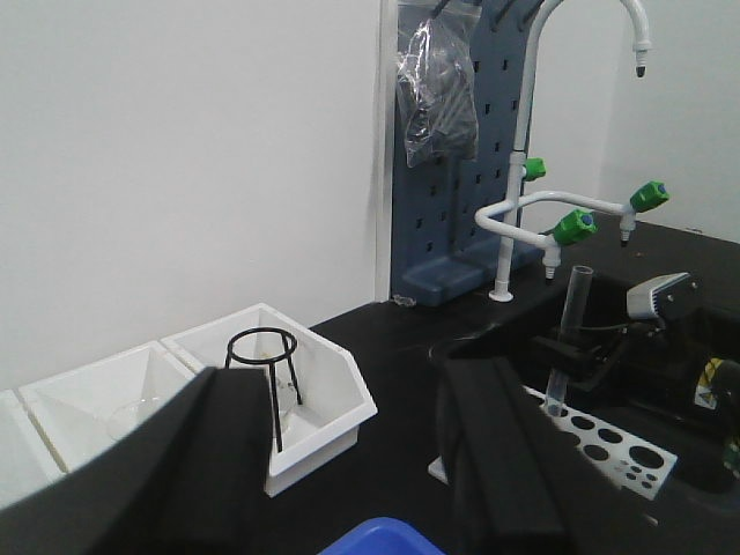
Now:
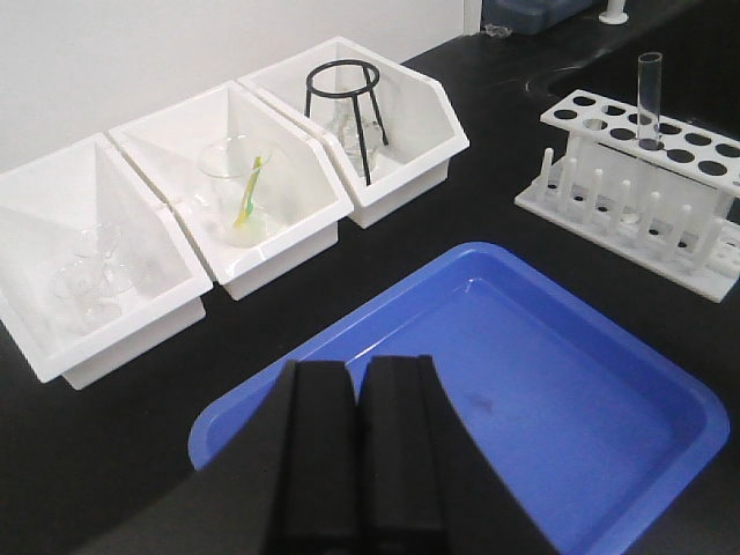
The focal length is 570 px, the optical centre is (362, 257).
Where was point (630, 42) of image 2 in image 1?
[516, 318]
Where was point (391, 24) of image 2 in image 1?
[310, 292]
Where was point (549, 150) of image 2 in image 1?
hidden
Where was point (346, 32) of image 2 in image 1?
[269, 298]
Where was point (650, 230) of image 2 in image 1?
hidden
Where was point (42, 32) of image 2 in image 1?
out of view
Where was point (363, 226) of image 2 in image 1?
[271, 494]
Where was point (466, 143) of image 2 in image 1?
[374, 410]
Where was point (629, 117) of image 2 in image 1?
hidden
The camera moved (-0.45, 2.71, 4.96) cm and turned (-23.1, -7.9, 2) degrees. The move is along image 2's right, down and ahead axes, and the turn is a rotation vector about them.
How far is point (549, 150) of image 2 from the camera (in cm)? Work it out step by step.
Same point in image 1: hidden, so can't triangulate
Estimated depth ≈ 58.4 cm
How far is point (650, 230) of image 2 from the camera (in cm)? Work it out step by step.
Same point in image 1: hidden, so can't triangulate
Estimated depth ≈ 56.7 cm
